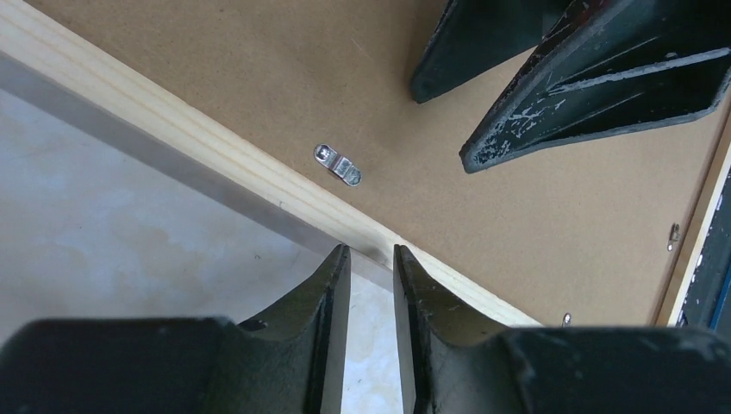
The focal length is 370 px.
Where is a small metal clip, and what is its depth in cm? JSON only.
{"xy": [336, 163], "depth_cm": 15.4}
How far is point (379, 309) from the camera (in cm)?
18.0
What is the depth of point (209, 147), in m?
0.120
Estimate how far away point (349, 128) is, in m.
0.156
